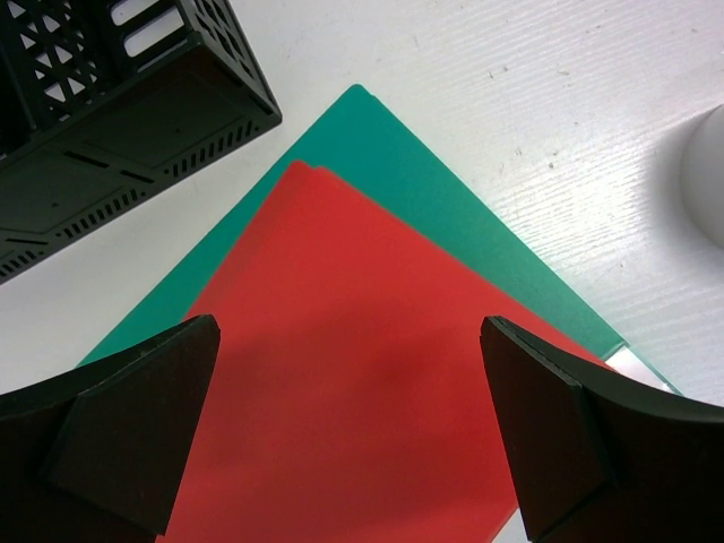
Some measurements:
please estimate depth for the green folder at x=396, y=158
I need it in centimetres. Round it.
25 cm
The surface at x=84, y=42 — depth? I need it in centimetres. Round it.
27 cm
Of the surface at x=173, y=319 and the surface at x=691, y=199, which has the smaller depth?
The surface at x=691, y=199
